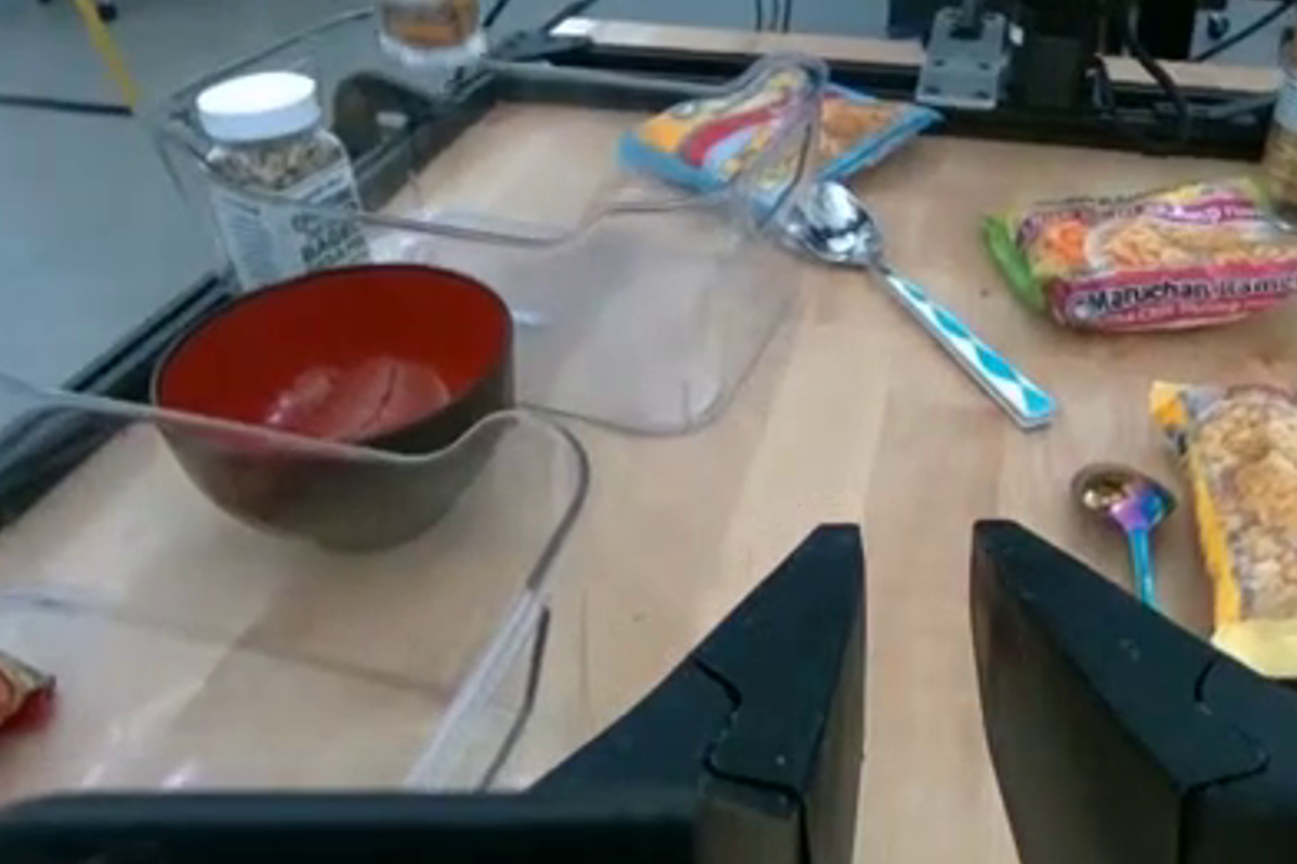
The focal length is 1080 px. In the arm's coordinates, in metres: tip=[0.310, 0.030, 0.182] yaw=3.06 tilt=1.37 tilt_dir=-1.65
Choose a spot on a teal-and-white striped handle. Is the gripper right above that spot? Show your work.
Teal-and-white striped handle: pixel (1014, 392)
Where the gripper would land: below the image
Offset right in the image ≈ 0.074 m
Offset up in the image ≈ 0.280 m
Image right, in the arm's axes = (cos(yaw), sin(yaw)) = (cos(3.06), sin(3.06)) = (-0.997, 0.082)
Image up, in the arm's axes = (-sin(yaw), cos(yaw)) = (-0.082, -0.997)
Move = offset right * image right + offset up * image up = 0.074 * (-0.997, 0.082) + 0.280 * (-0.082, -0.997) = (-0.097, -0.273) m
Goal = tip + move = (0.310, 0.030) + (-0.097, -0.273) = (0.213, -0.243) m
Distance to move = sqrt((-0.097)^2 + (-0.273)^2) = 0.290 m
Lined up (within 0.02 m)? 0.290 >= 0.02, so no
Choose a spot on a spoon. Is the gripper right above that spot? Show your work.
Spoon: pixel (832, 226)
Where the gripper would land: below the image
Offset right in the image ≈ 0.003 m
Offset up in the image ≈ 0.412 m
Image right, in the arm's axes = (cos(yaw), sin(yaw)) = (cos(3.06), sin(3.06)) = (-0.997, 0.082)
Image up, in the arm's axes = (-sin(yaw), cos(yaw)) = (-0.082, -0.997)
Move = offset right * image right + offset up * image up = 0.003 * (-0.997, 0.082) + 0.412 * (-0.082, -0.997) = (-0.037, -0.411) m
Goal = tip + move = (0.310, 0.030) + (-0.037, -0.411) = (0.273, -0.381) m
Distance to move = sqrt((-0.037)^2 + (-0.411)^2) = 0.413 m
Lined up (within 0.02 m)? 0.413 >= 0.02, so no
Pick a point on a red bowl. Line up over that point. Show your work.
Red bowl: pixel (352, 355)
Where the gripper would land: below the image
Offset right in the image ≈ -0.176 m
Offset up in the image ≈ 0.253 m
Image right, in the arm's axes = (cos(yaw), sin(yaw)) = (cos(3.06), sin(3.06)) = (-0.997, 0.082)
Image up, in the arm's axes = (-sin(yaw), cos(yaw)) = (-0.082, -0.997)
Move = offset right * image right + offset up * image up = -0.176 * (-0.997, 0.082) + 0.253 * (-0.082, -0.997) = (0.155, -0.267) m
Goal = tip + move = (0.310, 0.030) + (0.155, -0.267) = (0.465, -0.237) m
Distance to move = sqrt(0.155^2 + (-0.267)^2) = 0.309 m
Lined up to begin with (within 0.02 m)? 0.309 >= 0.02, so no
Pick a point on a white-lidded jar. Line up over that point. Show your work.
White-lidded jar: pixel (279, 157)
Where the gripper would land: below the image
Offset right in the image ≈ -0.219 m
Offset up in the image ≈ 0.319 m
Image right, in the arm's axes = (cos(yaw), sin(yaw)) = (cos(3.06), sin(3.06)) = (-0.997, 0.082)
Image up, in the arm's axes = (-sin(yaw), cos(yaw)) = (-0.082, -0.997)
Move = offset right * image right + offset up * image up = -0.219 * (-0.997, 0.082) + 0.319 * (-0.082, -0.997) = (0.192, -0.336) m
Goal = tip + move = (0.310, 0.030) + (0.192, -0.336) = (0.502, -0.306) m
Distance to move = sqrt(0.192^2 + (-0.336)^2) = 0.387 m
Lined up to begin with (within 0.02 m)? 0.387 >= 0.02, so no
